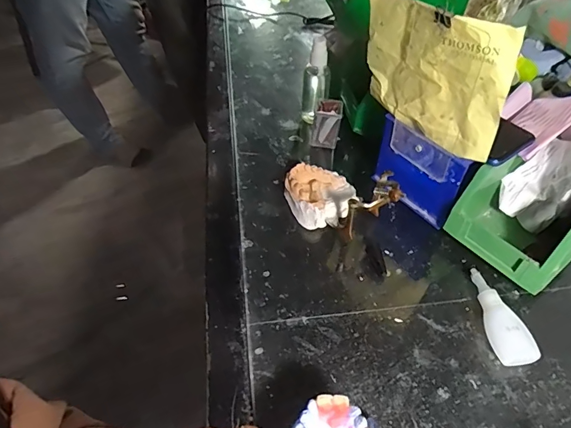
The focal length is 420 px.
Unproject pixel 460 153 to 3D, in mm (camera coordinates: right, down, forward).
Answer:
(160, -55, 372)

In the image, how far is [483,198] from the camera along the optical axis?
16.68 inches

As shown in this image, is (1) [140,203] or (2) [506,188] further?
(1) [140,203]

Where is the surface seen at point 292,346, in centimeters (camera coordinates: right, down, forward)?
(0.6, 10.6, 33.5)

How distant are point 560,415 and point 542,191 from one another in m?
0.218

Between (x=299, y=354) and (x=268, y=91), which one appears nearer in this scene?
(x=299, y=354)

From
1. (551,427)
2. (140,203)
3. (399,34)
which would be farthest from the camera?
(140,203)

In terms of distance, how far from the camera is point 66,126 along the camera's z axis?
6.376ft

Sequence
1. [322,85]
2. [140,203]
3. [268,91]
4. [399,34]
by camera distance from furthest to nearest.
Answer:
1. [140,203]
2. [268,91]
3. [322,85]
4. [399,34]

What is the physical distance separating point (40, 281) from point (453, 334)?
4.452 feet

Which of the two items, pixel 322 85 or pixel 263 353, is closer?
pixel 263 353

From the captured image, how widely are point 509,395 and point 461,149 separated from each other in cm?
20.7

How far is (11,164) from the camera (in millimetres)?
1741

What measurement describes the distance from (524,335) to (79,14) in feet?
4.730

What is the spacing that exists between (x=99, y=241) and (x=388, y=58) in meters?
1.320

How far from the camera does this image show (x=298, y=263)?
0.393m

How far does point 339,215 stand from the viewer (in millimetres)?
431

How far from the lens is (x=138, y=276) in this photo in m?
1.362

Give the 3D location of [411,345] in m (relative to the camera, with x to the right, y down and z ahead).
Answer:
(0.104, 0.108, 0.338)

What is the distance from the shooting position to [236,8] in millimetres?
834

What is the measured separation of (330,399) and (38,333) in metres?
1.196

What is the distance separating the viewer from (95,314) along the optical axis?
124.3 cm

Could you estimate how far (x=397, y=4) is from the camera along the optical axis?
351 mm
